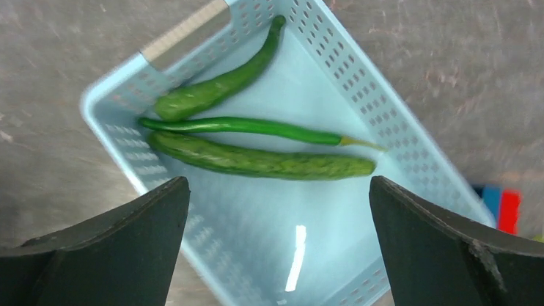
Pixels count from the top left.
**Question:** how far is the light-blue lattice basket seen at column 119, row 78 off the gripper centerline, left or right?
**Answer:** Left 12.6 centimetres.

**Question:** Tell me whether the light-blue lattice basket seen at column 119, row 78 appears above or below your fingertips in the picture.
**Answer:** Above.

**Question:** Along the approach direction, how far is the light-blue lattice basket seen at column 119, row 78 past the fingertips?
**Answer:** About 11.6 centimetres.

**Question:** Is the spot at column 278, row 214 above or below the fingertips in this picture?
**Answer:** Below.

